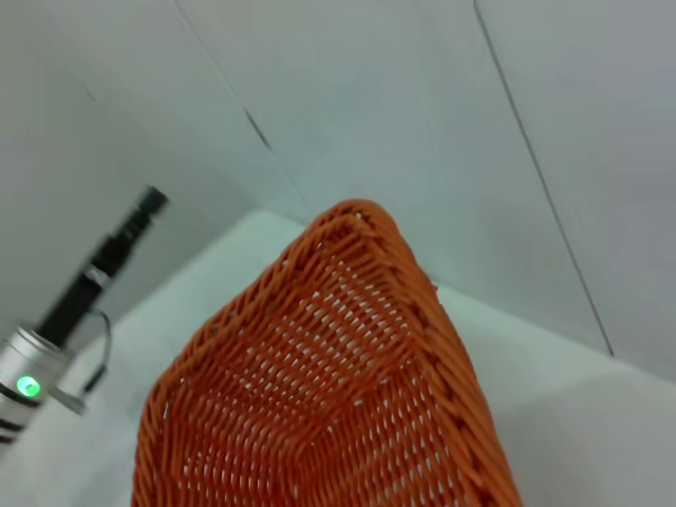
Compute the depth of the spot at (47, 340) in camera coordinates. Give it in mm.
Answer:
~436 mm
